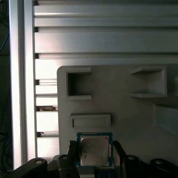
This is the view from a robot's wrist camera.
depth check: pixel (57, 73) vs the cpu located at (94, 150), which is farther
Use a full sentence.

Checking pixel (57, 73) against the cpu located at (94, 150), the farther from the camera turns out to be pixel (57, 73).

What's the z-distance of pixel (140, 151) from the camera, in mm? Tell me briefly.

The camera is separated from pixel (140, 151) by 222 mm.

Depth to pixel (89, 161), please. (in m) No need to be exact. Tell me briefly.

The depth of pixel (89, 161) is 0.15 m.

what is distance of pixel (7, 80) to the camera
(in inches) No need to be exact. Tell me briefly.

In camera coordinates, pixel (7, 80) has a depth of 41 in.

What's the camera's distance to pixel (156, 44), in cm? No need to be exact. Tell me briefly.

The range from the camera to pixel (156, 44) is 23 cm.

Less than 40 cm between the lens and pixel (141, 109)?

yes

